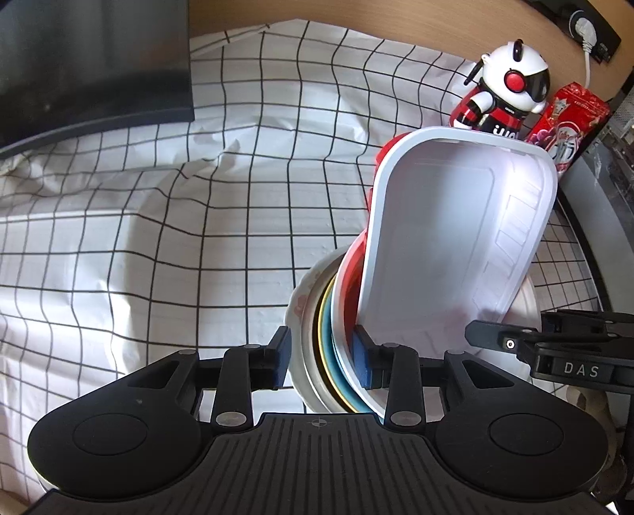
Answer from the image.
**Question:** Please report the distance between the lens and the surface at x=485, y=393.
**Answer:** About 6.3 cm from the camera.

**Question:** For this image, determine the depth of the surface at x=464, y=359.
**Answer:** 8.2 cm, roughly.

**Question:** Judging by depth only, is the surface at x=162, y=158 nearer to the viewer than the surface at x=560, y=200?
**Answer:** yes

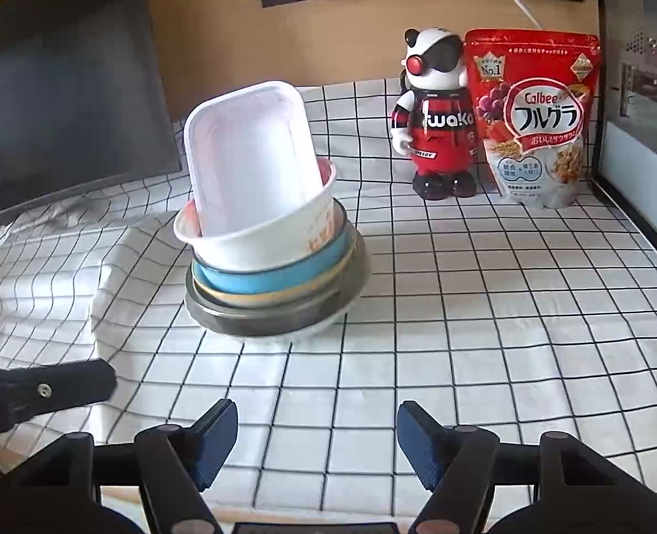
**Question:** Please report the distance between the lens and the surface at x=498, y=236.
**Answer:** About 48.7 cm from the camera.

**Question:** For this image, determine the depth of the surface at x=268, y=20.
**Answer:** 57.1 cm, roughly.

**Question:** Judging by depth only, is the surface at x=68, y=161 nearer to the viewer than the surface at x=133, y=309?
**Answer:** no

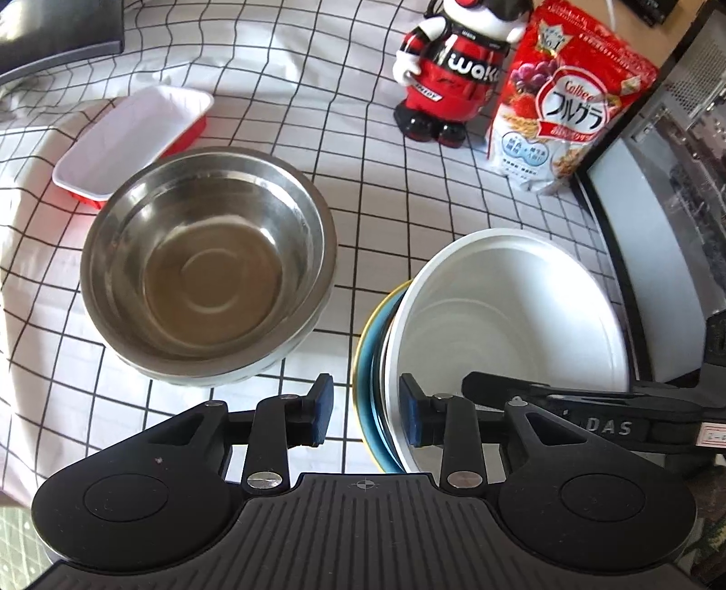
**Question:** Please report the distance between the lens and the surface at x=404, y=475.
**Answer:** About 6.2 cm from the camera.

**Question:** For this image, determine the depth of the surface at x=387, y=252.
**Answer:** 30.1 cm, roughly.

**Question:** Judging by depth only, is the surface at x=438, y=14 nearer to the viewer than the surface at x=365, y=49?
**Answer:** yes

